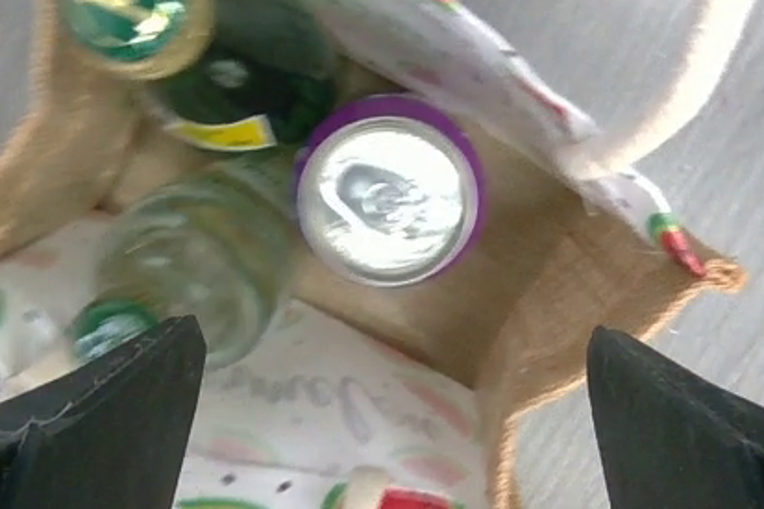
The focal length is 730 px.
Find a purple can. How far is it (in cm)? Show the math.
Pixel: (389, 171)
Opposite edges: (390, 95), (390, 285)
Apparent span = 285 - 95 = 190 px
Physical span: about 6.1 cm
Distance from the camera = focal length * physical span / apparent span = 730 * 6.1 / 190 = 23.4 cm
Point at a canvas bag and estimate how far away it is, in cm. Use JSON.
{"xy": [544, 258], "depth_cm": 34.4}
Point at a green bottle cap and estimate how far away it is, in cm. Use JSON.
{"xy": [134, 4], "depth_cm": 14.4}
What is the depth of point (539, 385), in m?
0.216
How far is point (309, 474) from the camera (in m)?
0.244
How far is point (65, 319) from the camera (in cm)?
23.8
